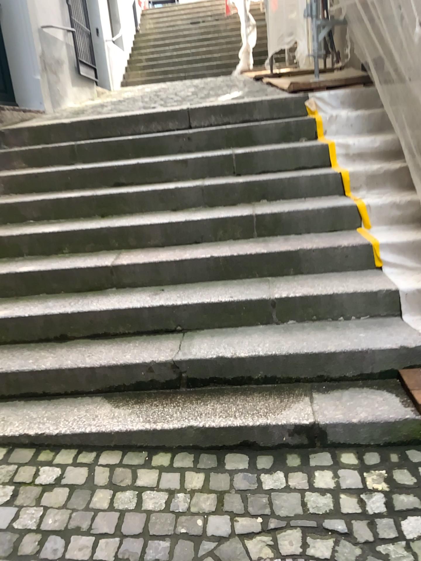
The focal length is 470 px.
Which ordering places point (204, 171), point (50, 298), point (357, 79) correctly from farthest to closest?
point (357, 79) → point (204, 171) → point (50, 298)

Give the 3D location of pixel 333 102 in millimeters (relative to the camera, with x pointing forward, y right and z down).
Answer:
(3652, 962, -1332)

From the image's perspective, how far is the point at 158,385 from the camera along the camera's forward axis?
2.29 m

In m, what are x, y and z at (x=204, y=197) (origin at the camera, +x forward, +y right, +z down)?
(3.21, -0.04, -0.53)

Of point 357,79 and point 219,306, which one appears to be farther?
point 357,79

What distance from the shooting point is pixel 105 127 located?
3895mm

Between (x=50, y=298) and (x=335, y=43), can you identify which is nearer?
(x=50, y=298)

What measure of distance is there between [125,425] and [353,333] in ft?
3.79

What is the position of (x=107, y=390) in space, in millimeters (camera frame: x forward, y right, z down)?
(2305, -501, 568)

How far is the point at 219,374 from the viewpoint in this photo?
2260 mm

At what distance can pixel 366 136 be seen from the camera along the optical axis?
338cm

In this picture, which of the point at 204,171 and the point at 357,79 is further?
the point at 357,79

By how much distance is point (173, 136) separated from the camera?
12.3ft

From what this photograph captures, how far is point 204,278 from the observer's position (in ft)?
8.87

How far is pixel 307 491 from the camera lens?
5.76ft

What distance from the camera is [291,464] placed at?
6.19 ft

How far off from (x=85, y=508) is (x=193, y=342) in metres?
0.90

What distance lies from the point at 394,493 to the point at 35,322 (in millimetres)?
1949

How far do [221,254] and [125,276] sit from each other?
58 cm

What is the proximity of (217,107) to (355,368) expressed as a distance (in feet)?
8.01

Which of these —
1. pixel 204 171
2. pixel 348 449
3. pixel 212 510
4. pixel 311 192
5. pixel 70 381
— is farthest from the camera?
pixel 204 171

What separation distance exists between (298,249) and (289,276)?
0.60 feet

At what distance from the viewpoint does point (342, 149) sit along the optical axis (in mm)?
3367
